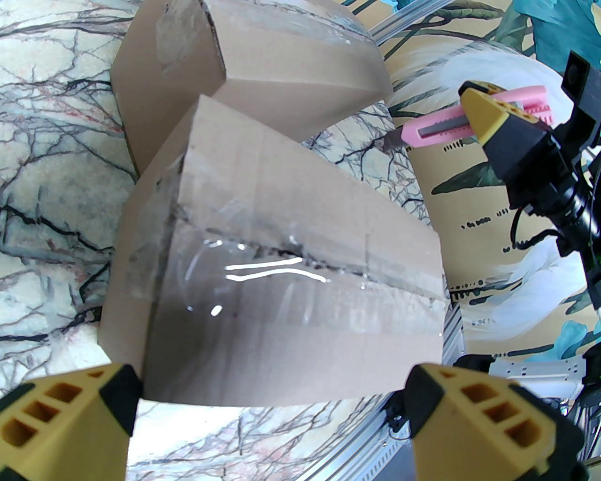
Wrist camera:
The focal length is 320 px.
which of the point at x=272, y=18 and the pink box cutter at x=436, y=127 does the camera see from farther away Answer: The pink box cutter at x=436, y=127.
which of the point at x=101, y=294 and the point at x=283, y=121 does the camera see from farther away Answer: The point at x=283, y=121.
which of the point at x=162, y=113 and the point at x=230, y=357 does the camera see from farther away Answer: The point at x=162, y=113.
